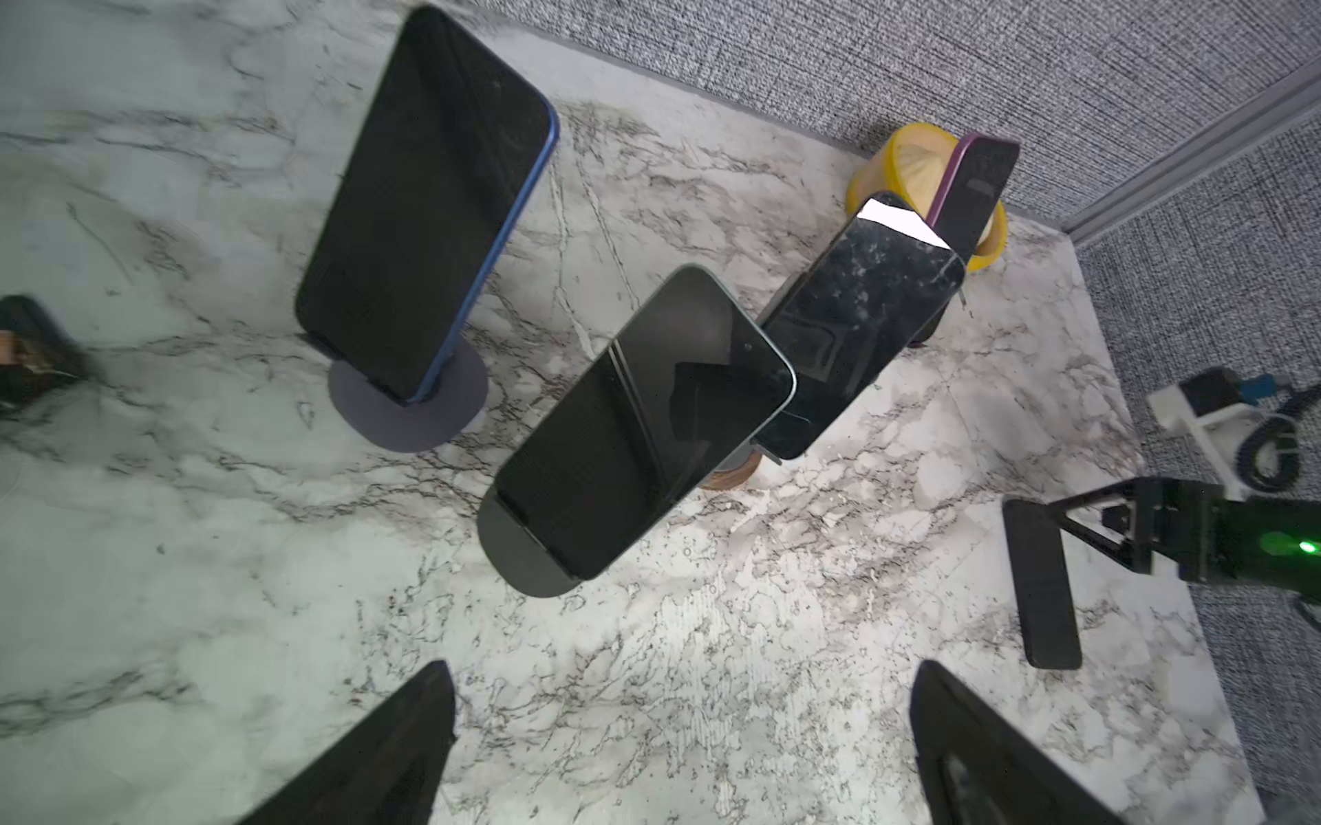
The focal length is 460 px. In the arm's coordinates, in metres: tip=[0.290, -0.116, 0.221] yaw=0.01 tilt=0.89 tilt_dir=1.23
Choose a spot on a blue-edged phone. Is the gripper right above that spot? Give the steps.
Blue-edged phone: pixel (456, 141)
Spot straight below the gripper: (537, 629)
Gap right in the image ≈ -0.068 m
Gap up in the image ≈ 0.179 m
Image right, in the arm's axes = (cos(yaw), sin(yaw)) = (cos(0.01), sin(0.01)) = (1.000, 0.010)
Image up, in the arm's axes = (-sin(yaw), cos(yaw)) = (-0.010, 1.000)
Move = gap right × image right + gap up × image up = -0.068 × (1.000, 0.010) + 0.179 × (-0.010, 1.000) = (-0.070, 0.178) m
Target = tip + move = (0.290, -0.116) + (-0.070, 0.178) = (0.220, 0.062) m
Length of the move = √((-0.070)² + 0.178²) = 0.191 m
Lined up (within 0.02 m)? 0.191 ≥ 0.02, so no
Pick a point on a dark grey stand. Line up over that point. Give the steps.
Dark grey stand: pixel (415, 427)
Spot straight below the gripper: (537, 629)
Gap right in the image ≈ -0.082 m
Gap up in the image ≈ 0.107 m
Image right, in the arm's axes = (cos(yaw), sin(yaw)) = (cos(0.01), sin(0.01)) = (1.000, 0.010)
Image up, in the arm's axes = (-sin(yaw), cos(yaw)) = (-0.010, 1.000)
Move = gap right × image right + gap up × image up = -0.082 × (1.000, 0.010) + 0.107 × (-0.010, 1.000) = (-0.083, 0.106) m
Target = tip + move = (0.290, -0.116) + (-0.083, 0.106) = (0.207, -0.010) m
Length of the move = √((-0.083)² + 0.106²) = 0.135 m
Already lined up (within 0.02 m)? 0.135 ≥ 0.02, so no
